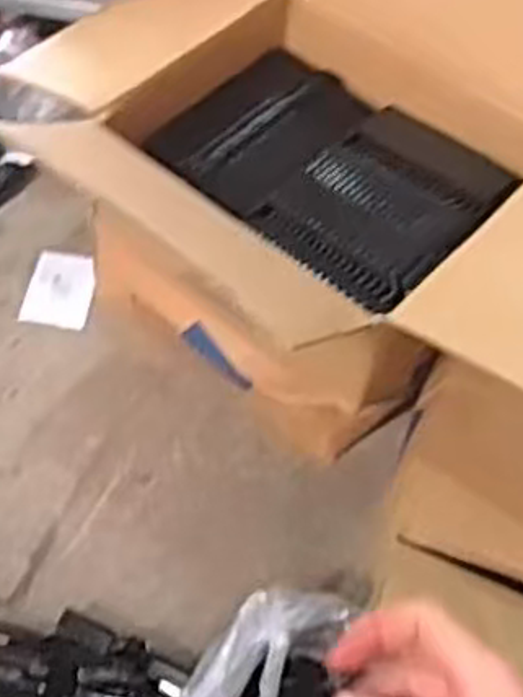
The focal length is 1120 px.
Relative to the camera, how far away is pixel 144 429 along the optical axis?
1.05 m

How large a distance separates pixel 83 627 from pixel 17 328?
349mm

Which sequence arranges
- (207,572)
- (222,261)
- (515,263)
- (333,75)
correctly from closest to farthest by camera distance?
1. (222,261)
2. (515,263)
3. (207,572)
4. (333,75)

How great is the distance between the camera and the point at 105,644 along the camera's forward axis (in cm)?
89.1

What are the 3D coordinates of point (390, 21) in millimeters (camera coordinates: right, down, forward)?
(118, -300, 1029)

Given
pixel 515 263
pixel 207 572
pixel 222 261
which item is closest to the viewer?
pixel 222 261

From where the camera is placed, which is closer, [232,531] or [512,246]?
[512,246]

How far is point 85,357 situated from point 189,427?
0.13m

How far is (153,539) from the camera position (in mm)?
988

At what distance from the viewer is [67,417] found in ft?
3.46

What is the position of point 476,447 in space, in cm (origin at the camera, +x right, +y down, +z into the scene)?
(17.0, 7.8, 92.1)

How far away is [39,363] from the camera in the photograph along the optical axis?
109.4 centimetres

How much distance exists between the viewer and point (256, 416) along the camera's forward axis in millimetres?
1086

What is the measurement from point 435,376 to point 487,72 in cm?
27.3

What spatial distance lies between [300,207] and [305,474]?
25.0cm

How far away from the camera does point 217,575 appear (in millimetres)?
976

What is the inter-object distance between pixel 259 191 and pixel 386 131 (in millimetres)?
135

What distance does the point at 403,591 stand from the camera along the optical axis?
0.77 m

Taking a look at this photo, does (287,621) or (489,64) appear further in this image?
(489,64)

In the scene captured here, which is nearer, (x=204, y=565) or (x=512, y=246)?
(x=512, y=246)

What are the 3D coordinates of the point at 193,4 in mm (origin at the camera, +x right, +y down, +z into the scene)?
(-64, -323, 1037)

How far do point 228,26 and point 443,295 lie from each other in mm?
357

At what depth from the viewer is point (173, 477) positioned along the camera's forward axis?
1.03 m
